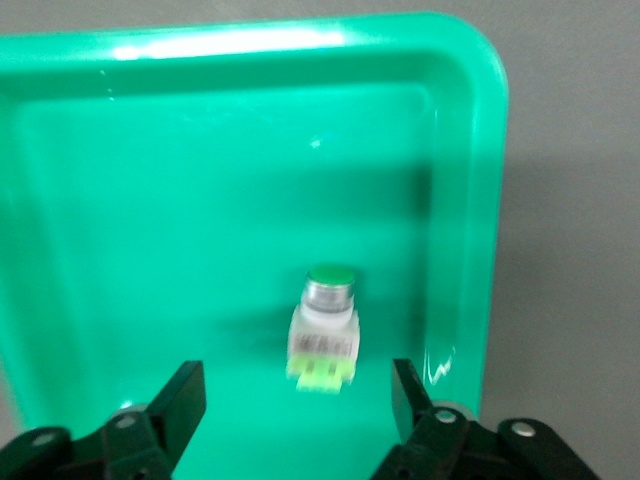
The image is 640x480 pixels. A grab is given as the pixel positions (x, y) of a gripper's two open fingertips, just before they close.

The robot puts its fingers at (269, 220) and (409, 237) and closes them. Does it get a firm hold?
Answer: No

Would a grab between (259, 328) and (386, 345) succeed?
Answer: Yes

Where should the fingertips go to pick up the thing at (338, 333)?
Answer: [[272, 317], [376, 320]]

